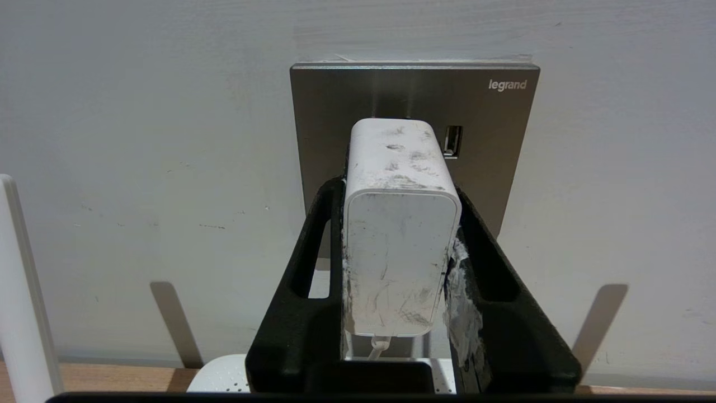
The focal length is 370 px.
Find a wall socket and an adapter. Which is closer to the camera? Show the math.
Wall socket: pixel (491, 118), depth ≈ 12.8 cm
Adapter: pixel (400, 247), depth ≈ 9.8 cm
Compare the depths: 9.8 < 12.8
Closer: adapter
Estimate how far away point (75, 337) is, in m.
0.220
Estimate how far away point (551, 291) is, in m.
0.182
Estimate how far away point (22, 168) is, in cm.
15.9
